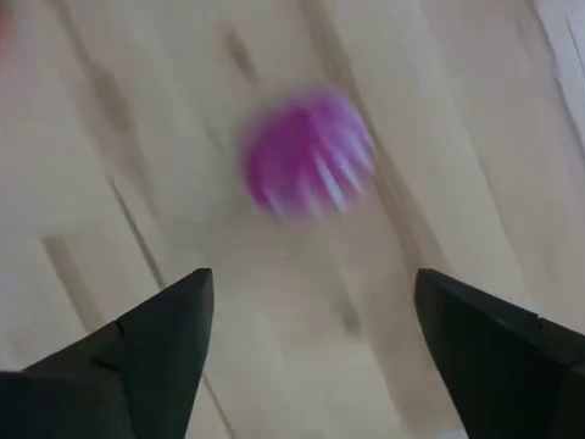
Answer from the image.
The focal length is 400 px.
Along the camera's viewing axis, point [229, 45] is 19.2 centimetres out.
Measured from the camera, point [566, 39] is 20.1 centimetres away.
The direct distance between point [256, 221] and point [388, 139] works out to 7.8 centimetres.
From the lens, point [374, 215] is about 20.3 centimetres away.
